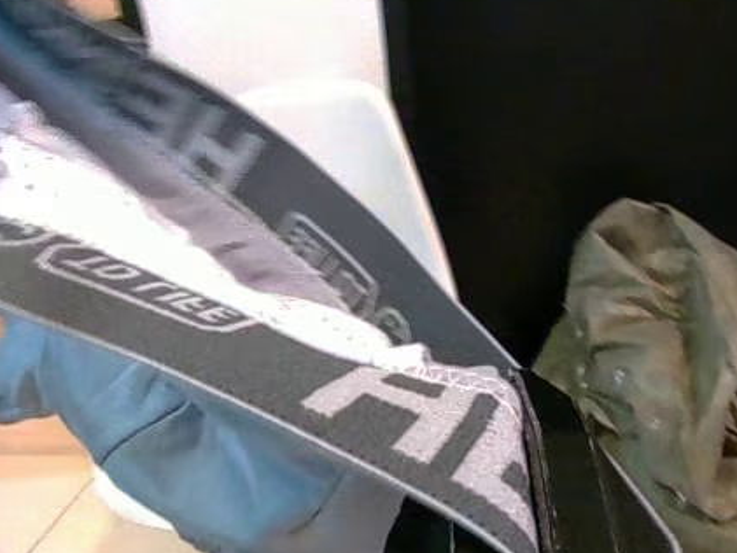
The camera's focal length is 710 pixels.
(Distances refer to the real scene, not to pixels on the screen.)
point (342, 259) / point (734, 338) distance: 29.1 in
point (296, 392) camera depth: 3.3 in
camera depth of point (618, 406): 33.2 in
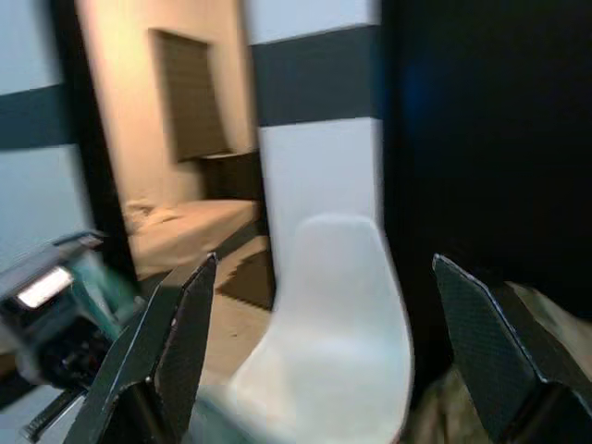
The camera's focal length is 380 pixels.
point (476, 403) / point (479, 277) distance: 1.2 in
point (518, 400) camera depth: 2.8 in
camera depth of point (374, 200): 39.0 in
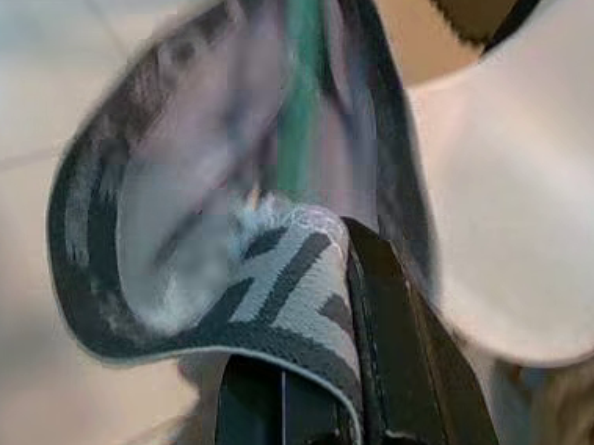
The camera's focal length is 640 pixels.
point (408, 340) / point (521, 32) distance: 37.4 in
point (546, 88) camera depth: 35.9 in
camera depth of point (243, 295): 3.2 in
